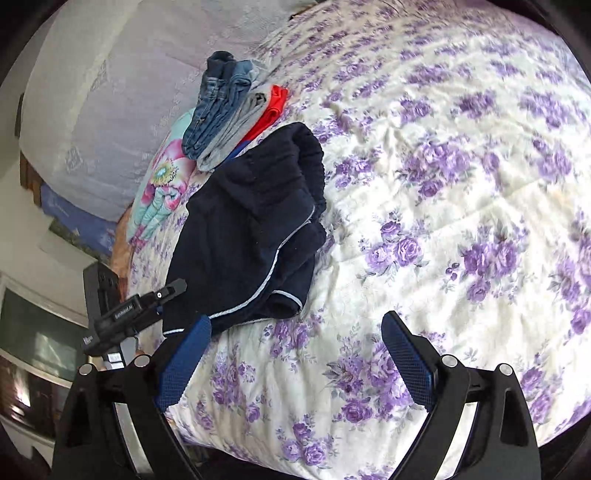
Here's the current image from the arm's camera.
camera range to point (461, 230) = 0.134m
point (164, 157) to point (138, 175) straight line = 0.570m
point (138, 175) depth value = 0.876m
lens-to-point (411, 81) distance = 0.214m
